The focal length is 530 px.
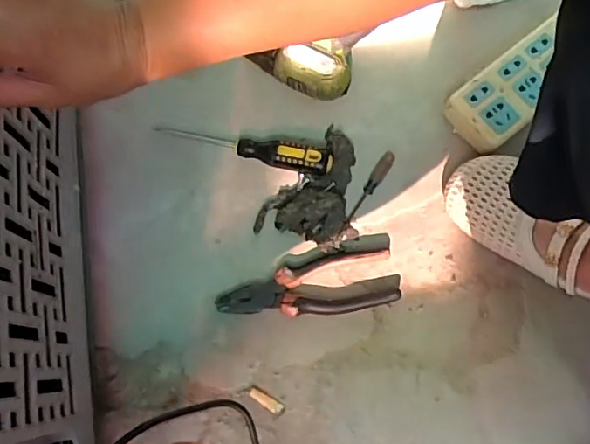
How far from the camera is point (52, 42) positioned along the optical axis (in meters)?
0.31

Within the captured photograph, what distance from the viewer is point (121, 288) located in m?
0.58

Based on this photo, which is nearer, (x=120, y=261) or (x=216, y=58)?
(x=216, y=58)

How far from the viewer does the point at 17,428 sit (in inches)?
13.67

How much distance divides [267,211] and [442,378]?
0.855 ft

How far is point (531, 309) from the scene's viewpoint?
1.900 ft

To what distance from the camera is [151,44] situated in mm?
346

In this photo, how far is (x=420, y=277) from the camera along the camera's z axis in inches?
23.43

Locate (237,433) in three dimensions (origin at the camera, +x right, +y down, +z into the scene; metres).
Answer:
(-0.060, 0.220, 0.557)

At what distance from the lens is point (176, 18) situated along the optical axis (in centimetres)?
34.1

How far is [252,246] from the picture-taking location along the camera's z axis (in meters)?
0.59

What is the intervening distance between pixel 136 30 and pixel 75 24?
0.04 metres

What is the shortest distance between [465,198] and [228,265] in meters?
0.27

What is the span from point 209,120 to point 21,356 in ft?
1.10

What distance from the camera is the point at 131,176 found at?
0.60m

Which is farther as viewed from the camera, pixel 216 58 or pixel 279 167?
pixel 279 167

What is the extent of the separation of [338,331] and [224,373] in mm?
129

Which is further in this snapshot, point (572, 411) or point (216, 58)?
point (572, 411)

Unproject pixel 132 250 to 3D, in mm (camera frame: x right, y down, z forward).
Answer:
(-177, 31, 583)

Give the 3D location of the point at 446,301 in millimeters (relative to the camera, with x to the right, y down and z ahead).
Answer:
(167, 87, 589)

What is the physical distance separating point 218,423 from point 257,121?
334 millimetres
